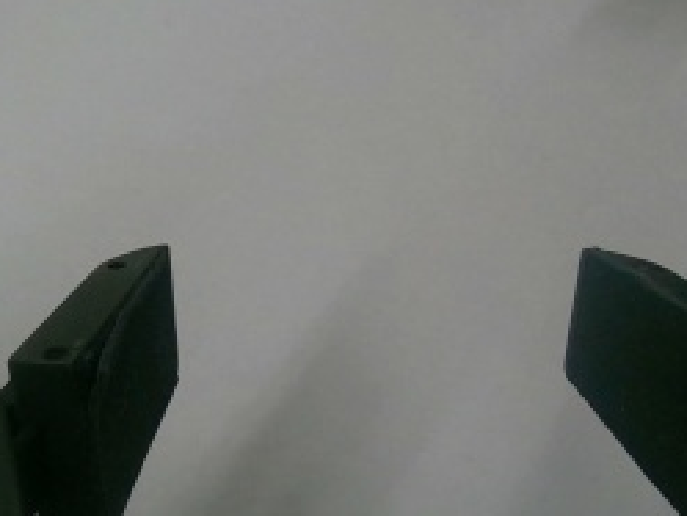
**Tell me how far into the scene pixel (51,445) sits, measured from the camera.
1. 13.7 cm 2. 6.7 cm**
2. 6.7 cm

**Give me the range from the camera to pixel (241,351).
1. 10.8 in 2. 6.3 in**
2. 6.3 in

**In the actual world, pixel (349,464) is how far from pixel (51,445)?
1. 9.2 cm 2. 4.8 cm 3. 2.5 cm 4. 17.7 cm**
1. 9.2 cm

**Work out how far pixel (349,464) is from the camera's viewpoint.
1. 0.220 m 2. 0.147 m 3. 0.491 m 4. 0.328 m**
2. 0.147 m

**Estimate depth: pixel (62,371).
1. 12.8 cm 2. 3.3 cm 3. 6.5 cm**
3. 6.5 cm

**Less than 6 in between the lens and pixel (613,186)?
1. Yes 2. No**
2. No

